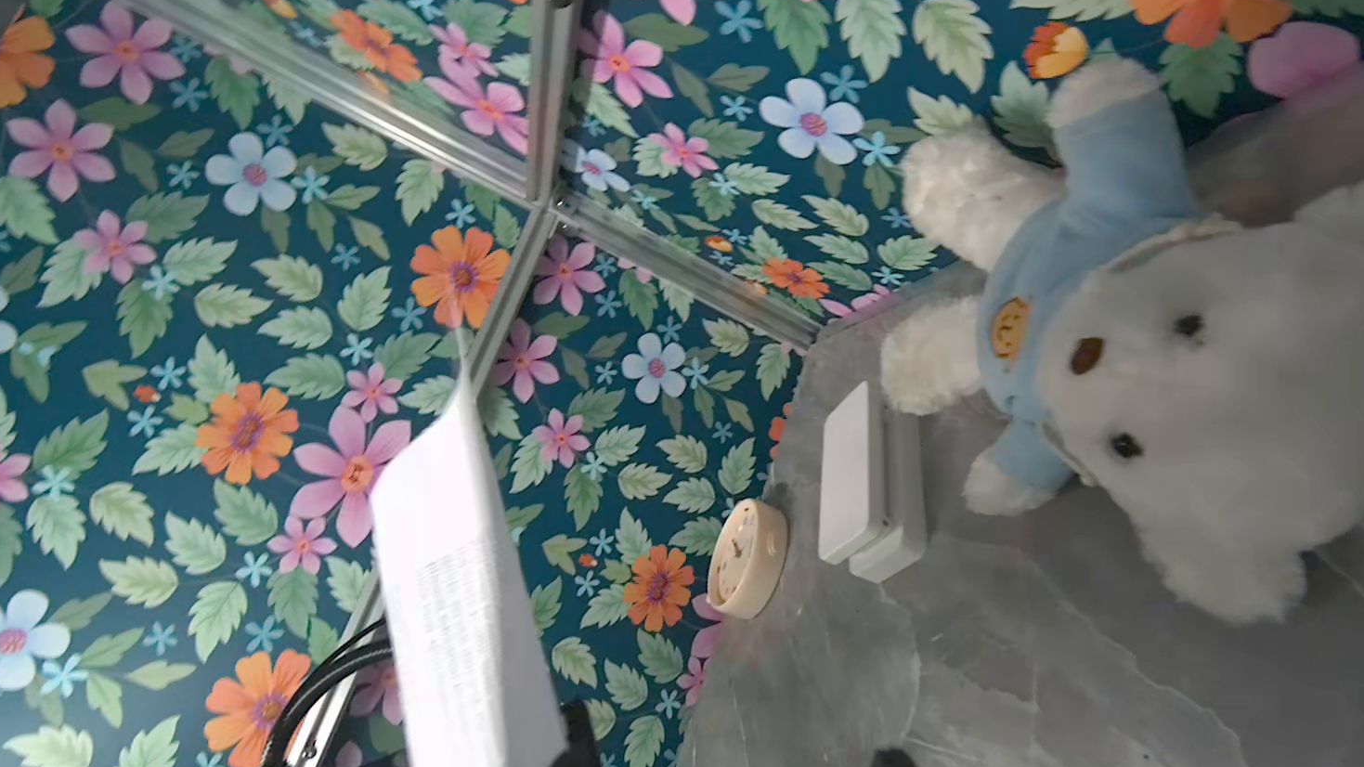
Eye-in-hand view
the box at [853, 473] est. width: 8.2 centimetres
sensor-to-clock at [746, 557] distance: 68.7 centimetres
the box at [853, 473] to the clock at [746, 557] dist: 22.5 centimetres
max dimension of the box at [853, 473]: 15.4 centimetres
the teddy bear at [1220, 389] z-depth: 21.3 centimetres
